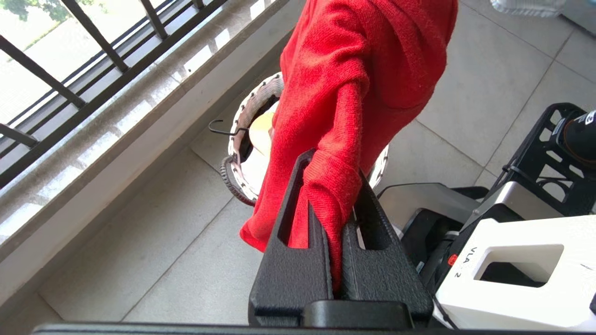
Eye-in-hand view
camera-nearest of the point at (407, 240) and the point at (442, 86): The point at (407, 240).
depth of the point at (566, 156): 595 mm.
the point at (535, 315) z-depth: 328 mm.
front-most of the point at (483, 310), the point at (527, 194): The point at (483, 310).
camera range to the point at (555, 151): 600 mm.
